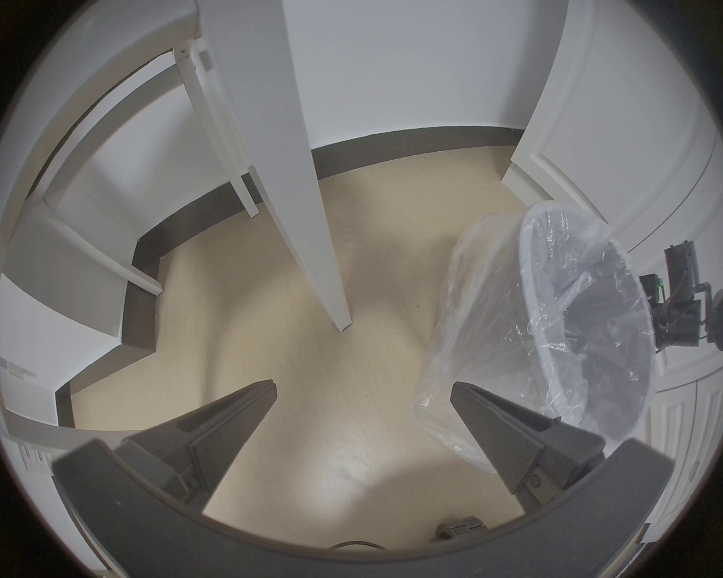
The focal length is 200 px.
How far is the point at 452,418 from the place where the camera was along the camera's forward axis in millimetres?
263

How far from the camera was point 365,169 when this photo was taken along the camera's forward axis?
51.2cm

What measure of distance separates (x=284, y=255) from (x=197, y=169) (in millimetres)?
290

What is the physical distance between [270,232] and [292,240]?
370 mm

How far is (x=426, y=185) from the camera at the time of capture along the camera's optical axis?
0.48 m

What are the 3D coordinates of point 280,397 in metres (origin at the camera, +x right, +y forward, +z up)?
(-0.133, 0.281, -0.177)

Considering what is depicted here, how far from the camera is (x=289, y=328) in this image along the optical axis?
0.33m

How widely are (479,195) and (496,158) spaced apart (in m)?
0.31

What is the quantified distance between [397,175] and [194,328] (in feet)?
2.06

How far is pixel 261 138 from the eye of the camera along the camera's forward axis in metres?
0.06

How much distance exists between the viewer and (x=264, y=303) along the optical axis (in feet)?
1.14

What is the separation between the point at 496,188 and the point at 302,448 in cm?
80.1

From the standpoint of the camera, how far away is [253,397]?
7.3 centimetres

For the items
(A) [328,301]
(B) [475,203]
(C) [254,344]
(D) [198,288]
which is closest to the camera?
(A) [328,301]

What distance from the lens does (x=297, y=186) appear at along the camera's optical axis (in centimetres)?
8.3

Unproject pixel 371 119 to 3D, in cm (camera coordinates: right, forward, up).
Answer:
(2.5, 39.9, 43.4)

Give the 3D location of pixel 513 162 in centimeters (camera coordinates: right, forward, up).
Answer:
(45.3, 42.4, 38.0)

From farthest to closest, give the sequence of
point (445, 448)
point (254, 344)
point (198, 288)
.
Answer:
point (198, 288) → point (254, 344) → point (445, 448)

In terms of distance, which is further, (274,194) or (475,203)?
(475,203)

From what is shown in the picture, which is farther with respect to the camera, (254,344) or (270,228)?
(270,228)

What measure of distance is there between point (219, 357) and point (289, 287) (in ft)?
0.63

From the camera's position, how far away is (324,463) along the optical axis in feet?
0.78

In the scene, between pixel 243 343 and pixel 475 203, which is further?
pixel 475 203
